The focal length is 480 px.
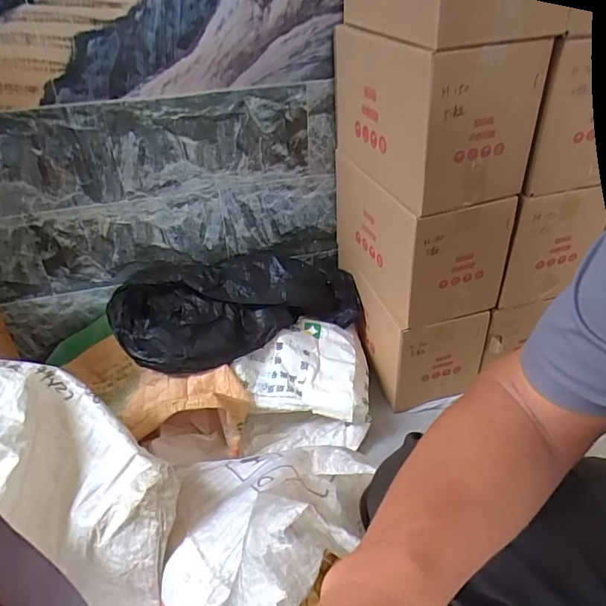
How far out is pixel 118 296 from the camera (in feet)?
3.331

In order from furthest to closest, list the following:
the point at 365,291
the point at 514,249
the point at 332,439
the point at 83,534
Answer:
1. the point at 365,291
2. the point at 332,439
3. the point at 514,249
4. the point at 83,534

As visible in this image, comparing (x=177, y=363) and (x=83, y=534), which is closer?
(x=83, y=534)

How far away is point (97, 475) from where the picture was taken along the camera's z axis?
28.59 inches

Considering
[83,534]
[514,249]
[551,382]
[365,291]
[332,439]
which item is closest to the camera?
[551,382]

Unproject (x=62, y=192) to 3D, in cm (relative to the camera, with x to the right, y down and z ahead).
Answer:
(-48.0, -22.0, 95.1)

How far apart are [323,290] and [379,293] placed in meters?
0.151

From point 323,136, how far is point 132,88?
43.6 cm

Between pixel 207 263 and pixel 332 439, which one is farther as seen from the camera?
pixel 207 263

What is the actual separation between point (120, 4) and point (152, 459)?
2.311 feet

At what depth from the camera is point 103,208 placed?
1001 mm

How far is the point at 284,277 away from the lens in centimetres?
107.5

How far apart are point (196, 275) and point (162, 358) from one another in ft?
0.699

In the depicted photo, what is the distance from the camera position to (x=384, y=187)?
0.903 m

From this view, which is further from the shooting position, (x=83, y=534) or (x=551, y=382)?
(x=83, y=534)

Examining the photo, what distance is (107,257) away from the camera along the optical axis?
1067 mm

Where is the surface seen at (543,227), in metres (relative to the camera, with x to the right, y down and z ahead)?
(0.437, -0.137, 0.866)

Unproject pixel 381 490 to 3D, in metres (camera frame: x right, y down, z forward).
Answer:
(0.069, 0.164, 0.418)

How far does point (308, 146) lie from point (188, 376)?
59.6 centimetres

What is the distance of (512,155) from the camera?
77.4 centimetres

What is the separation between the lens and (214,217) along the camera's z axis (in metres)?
1.112

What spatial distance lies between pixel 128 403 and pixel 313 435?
0.384 m

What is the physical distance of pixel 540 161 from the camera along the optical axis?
2.575 feet
